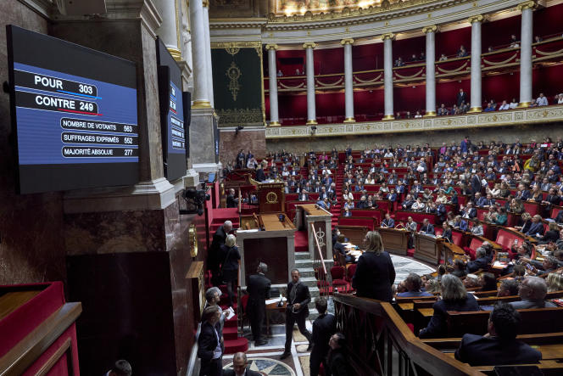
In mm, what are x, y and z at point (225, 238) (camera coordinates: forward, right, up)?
(8203, -1129, -1017)

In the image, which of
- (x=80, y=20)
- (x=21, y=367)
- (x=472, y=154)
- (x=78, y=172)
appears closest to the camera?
(x=21, y=367)

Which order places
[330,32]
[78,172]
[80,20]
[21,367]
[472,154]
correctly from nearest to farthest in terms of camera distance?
[21,367]
[78,172]
[80,20]
[472,154]
[330,32]

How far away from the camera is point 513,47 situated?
23.1 meters

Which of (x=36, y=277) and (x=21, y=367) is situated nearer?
(x=21, y=367)

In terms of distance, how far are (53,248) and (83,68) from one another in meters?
1.51

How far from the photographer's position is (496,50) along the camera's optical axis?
24.3 meters

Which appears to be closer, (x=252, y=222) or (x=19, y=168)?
(x=19, y=168)

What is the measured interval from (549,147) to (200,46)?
51.1 ft

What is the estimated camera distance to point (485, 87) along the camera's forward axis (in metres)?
27.1

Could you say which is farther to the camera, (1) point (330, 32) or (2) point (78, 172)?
(1) point (330, 32)

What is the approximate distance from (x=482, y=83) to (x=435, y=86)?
323cm

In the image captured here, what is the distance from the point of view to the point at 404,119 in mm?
25641

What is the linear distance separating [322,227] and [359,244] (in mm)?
4085

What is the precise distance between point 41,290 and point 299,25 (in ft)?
91.2

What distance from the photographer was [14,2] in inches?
117

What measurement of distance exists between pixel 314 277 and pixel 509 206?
23.7ft

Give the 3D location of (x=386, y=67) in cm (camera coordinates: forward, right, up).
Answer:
(2678, 695, 799)

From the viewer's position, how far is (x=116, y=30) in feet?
12.0

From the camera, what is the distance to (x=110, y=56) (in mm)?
3328

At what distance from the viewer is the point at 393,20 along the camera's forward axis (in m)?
25.8

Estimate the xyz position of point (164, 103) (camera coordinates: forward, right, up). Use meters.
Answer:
(4.20, -1.21, 0.87)

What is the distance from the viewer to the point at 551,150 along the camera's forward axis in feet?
55.6
